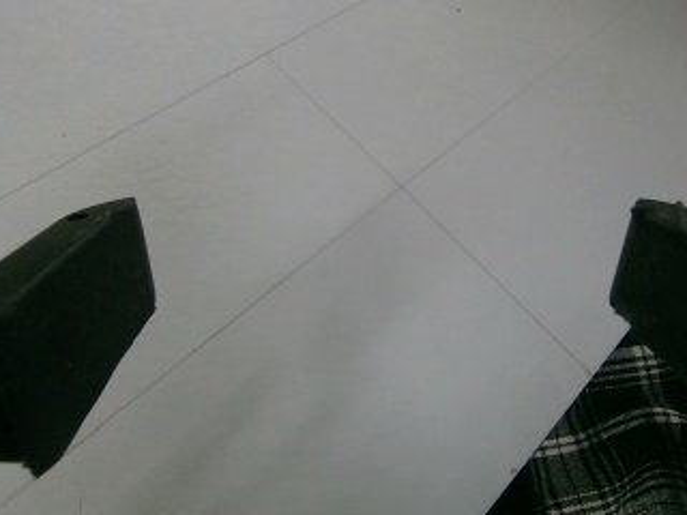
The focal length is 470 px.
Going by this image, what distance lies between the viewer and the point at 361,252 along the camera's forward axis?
18.9 cm

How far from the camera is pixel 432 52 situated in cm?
23.6

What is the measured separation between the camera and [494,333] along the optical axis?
0.598 feet

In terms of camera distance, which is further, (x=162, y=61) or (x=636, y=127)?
(x=636, y=127)

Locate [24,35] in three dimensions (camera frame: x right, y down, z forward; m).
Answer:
(-0.141, -0.099, 0.208)

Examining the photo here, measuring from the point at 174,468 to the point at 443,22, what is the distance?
0.786 ft

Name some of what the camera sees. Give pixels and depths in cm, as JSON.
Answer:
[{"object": "plaid sleeve", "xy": [647, 451], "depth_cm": 21.8}]

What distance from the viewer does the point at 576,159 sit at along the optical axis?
8.71 inches

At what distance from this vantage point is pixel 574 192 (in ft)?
0.702

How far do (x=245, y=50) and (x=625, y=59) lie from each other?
0.672ft

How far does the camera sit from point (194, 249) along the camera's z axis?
18.0 cm

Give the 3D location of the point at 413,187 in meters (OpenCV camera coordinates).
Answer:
(0.031, -0.030, 0.203)

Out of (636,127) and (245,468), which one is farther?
(636,127)

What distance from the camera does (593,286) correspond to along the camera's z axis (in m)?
0.196

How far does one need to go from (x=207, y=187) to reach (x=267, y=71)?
0.220 feet

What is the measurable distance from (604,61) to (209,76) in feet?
0.683

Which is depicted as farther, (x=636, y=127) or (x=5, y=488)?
(x=636, y=127)

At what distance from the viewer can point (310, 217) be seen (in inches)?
7.55
